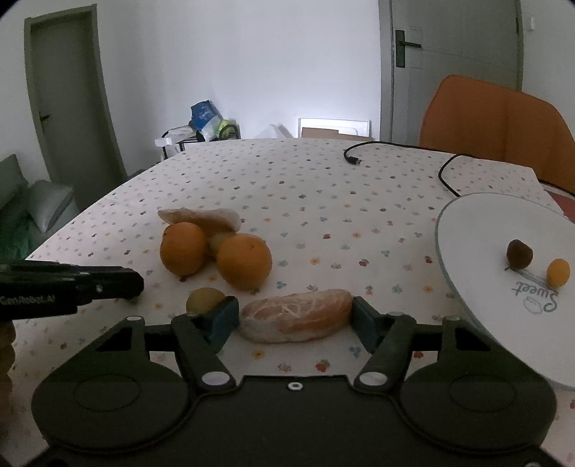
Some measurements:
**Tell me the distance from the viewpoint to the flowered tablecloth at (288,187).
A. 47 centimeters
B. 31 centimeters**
B.

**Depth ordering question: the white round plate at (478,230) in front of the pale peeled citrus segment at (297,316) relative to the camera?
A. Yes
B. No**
B.

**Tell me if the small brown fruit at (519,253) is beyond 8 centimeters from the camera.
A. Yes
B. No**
A.

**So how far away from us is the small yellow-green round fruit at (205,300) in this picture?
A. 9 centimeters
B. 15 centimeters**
B.

